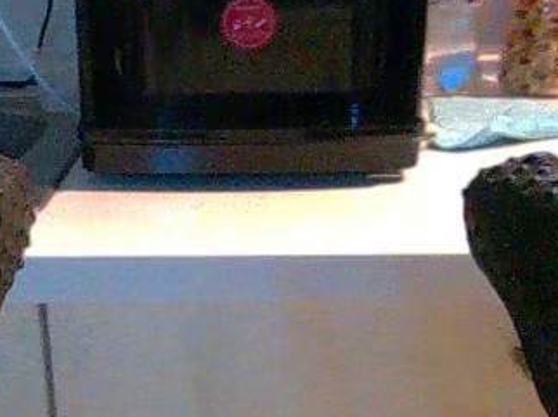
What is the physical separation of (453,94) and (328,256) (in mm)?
473

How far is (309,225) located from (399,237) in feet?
0.200

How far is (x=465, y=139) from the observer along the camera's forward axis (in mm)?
656

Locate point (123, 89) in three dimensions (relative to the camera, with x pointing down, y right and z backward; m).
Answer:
(-0.097, -0.127, -0.553)

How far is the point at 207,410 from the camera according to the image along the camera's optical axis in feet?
1.606

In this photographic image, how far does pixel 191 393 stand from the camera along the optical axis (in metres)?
0.483

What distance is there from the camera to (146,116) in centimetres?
55.8

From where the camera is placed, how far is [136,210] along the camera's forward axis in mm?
513

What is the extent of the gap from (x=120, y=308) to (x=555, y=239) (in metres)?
0.392

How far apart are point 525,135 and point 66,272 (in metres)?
0.444

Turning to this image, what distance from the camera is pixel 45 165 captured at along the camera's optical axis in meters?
0.611

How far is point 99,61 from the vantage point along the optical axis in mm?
538

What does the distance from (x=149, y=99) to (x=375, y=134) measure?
0.602 ft

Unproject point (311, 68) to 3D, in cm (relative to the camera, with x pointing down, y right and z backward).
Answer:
(-11.7, 2.6, -57.5)

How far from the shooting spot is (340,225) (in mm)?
494

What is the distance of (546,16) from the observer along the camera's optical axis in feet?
2.688

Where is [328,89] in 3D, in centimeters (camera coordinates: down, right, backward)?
(-10.0, 4.0, -58.0)

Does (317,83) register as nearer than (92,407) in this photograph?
No

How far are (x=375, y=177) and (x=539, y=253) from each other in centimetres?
48.8

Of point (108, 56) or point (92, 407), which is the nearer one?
point (92, 407)
